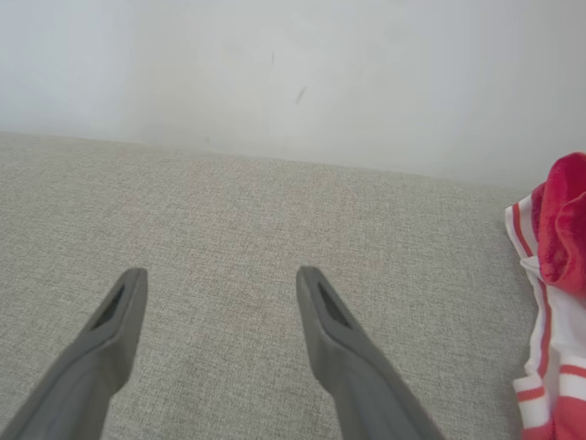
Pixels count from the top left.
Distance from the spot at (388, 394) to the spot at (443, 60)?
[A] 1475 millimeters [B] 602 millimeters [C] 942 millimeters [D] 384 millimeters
D
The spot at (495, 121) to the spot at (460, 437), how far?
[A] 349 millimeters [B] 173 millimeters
A
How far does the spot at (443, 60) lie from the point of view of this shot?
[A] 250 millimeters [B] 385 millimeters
B
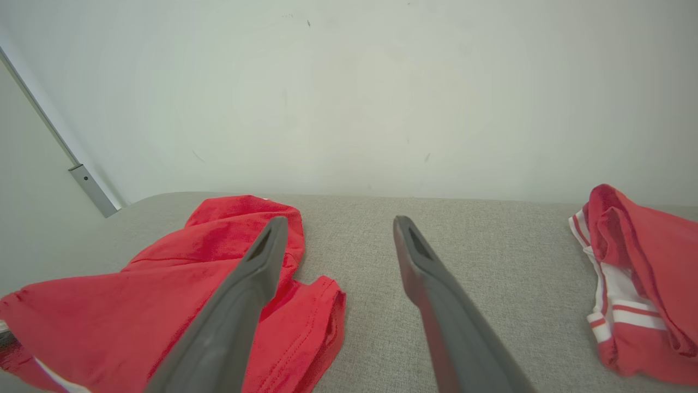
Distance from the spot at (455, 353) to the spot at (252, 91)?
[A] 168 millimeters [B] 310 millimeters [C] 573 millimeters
C
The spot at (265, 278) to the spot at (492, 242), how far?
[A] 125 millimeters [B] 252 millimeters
B
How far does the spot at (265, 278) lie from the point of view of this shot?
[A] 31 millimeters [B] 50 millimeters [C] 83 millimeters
C
